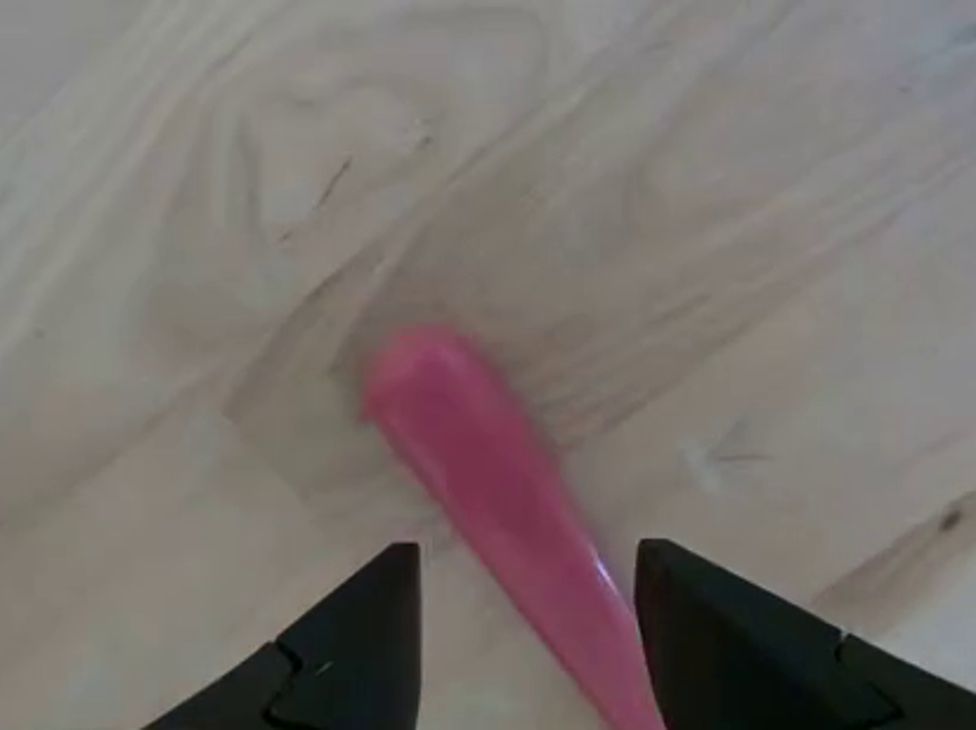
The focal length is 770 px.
Cam-frame end effector up/down to face the pink handle at (443, 409) = Up
the pink handle at (443, 409) left/right of gripper = Left
axial distance tip to the pink handle at (443, 409) = 1.0 centimetres
